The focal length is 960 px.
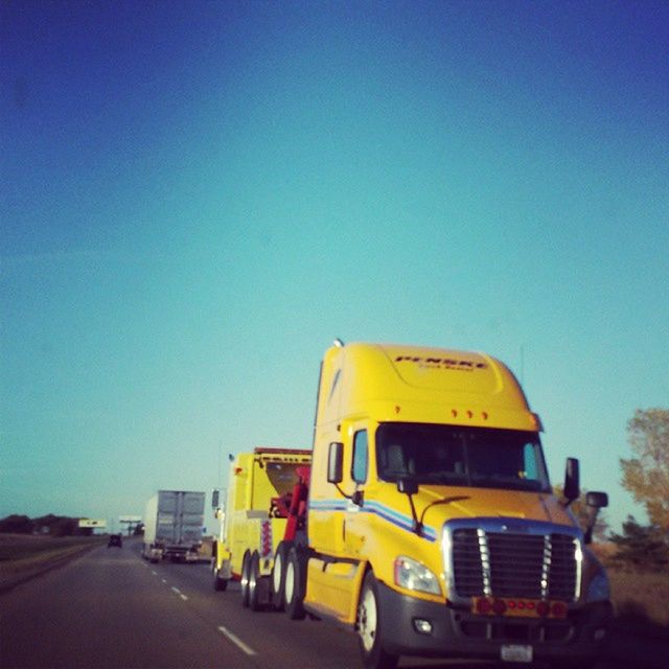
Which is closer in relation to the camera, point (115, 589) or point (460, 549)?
point (460, 549)

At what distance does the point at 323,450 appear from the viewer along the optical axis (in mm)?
14758

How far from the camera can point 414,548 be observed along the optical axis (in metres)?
10.6

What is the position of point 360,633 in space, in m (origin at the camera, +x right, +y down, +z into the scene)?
(0.31, 3.57, 11.48)

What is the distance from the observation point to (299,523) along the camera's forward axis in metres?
16.5

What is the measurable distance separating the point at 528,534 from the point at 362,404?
10.6 feet

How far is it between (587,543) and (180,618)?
8.90m

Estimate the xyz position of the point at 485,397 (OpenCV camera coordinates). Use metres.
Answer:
(2.00, 0.84, 12.77)

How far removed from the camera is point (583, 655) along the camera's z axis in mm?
10438

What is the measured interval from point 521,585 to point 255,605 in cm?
991

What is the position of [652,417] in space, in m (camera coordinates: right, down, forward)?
(15.44, 4.03, 46.66)

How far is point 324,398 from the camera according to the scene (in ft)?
50.3

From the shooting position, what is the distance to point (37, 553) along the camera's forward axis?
2726 inches

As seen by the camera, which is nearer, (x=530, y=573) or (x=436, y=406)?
(x=530, y=573)

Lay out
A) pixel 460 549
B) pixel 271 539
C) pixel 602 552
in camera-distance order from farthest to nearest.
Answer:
pixel 602 552 > pixel 271 539 > pixel 460 549

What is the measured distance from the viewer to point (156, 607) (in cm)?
1970

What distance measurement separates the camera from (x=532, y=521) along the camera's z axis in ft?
34.8

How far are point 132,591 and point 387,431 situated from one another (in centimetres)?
1525

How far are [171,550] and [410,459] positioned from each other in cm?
3859

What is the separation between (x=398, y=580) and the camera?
34.3 ft

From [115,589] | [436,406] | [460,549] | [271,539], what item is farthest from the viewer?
[115,589]

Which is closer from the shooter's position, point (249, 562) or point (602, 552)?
point (249, 562)

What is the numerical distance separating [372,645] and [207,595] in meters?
14.0
